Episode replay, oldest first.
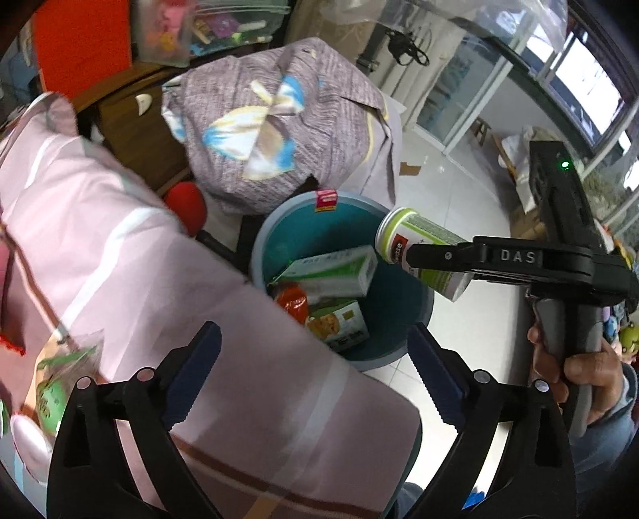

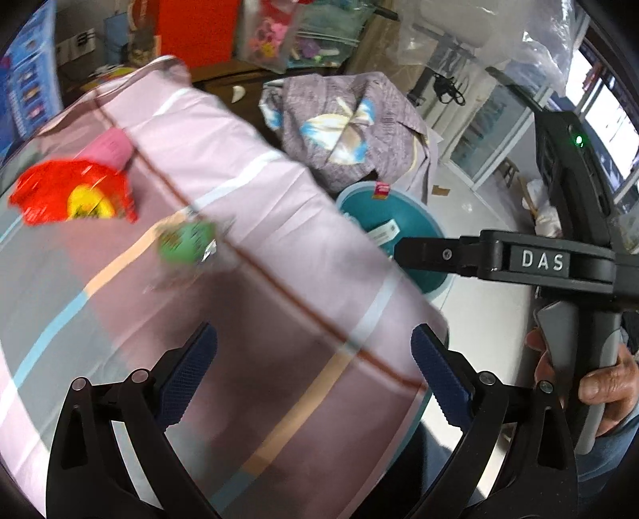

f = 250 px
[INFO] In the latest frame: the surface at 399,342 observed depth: 21 centimetres.
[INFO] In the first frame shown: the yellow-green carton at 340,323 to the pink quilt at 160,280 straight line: 25 centimetres.
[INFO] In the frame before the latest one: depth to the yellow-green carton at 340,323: 34 centimetres.
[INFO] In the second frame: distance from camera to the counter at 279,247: 23 centimetres.
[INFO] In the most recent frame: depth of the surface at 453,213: 123 centimetres.
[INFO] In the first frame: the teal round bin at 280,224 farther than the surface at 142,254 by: 15 centimetres.
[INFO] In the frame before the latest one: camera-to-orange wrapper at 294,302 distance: 34 centimetres.
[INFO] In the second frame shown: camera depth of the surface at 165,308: 18 centimetres.
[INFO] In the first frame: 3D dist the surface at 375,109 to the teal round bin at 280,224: 31 centimetres.
